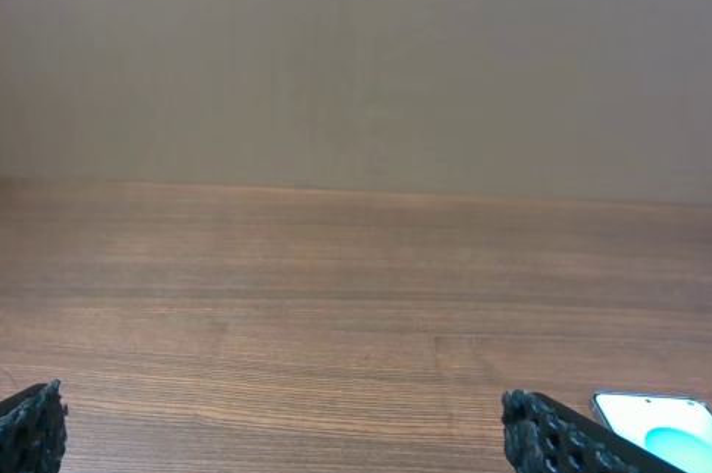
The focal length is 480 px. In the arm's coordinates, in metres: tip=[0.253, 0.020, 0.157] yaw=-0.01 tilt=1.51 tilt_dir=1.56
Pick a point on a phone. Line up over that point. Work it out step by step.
Phone: at (668, 425)
Going straight down, the gripper lands: below the image
Error right in the image ≈ 0.236 m
Error up in the image ≈ 0.134 m
Image right, in the arm's axes = (cos(yaw), sin(yaw)) = (cos(-0.01), sin(-0.01)) = (1.000, -0.010)
Image up, in the arm's axes = (-sin(yaw), cos(yaw)) = (0.010, 1.000)
Move = error right × image right + error up × image up = 0.236 × (1.000, -0.010) + 0.134 × (0.010, 1.000) = (0.237, 0.132) m
New position = tip + move = (0.253, 0.020) + (0.237, 0.132) = (0.490, 0.152) m
Length of the move = √(0.237² + 0.132²) = 0.271 m
Lined up already (within 0.02 m)? 0.271 ≥ 0.02, so no
